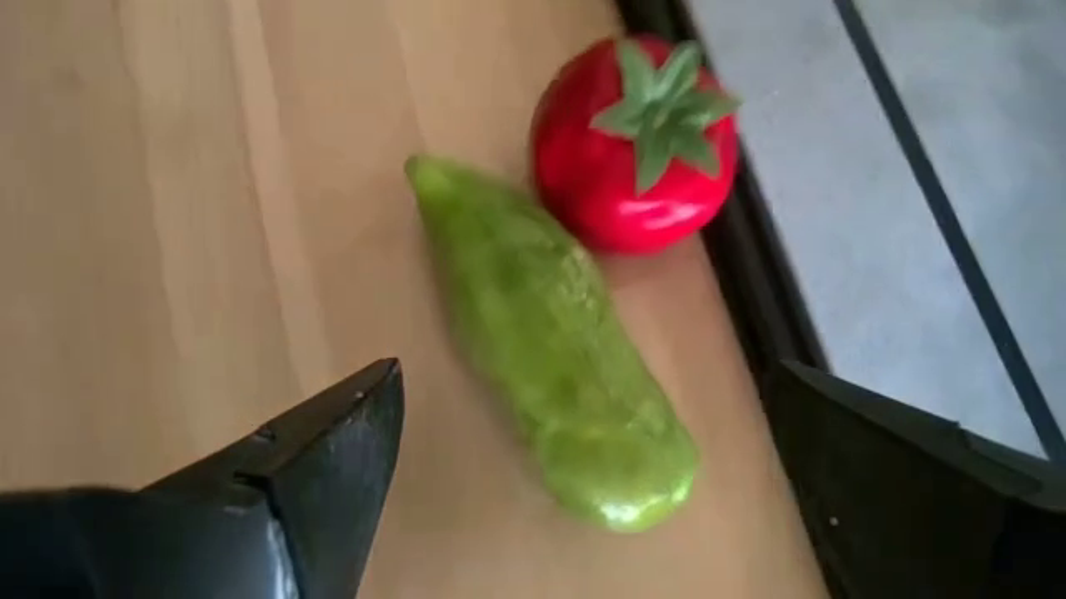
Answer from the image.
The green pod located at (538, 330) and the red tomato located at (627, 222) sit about 4.4 centimetres from each other.
